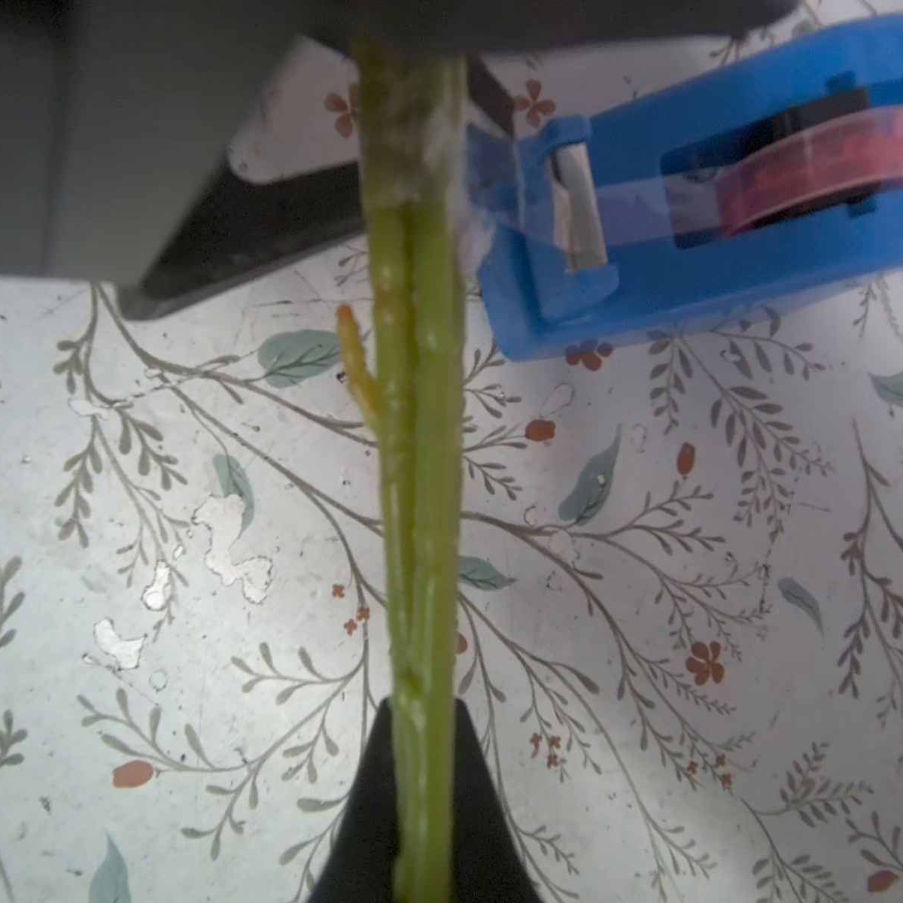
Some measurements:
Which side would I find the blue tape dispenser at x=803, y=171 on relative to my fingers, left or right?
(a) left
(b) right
b
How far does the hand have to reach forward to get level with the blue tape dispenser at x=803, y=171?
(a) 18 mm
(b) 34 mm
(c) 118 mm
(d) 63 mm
d
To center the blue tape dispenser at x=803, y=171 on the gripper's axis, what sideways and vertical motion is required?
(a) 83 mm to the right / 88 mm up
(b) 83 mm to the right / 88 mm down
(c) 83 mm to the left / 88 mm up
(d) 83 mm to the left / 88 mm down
a
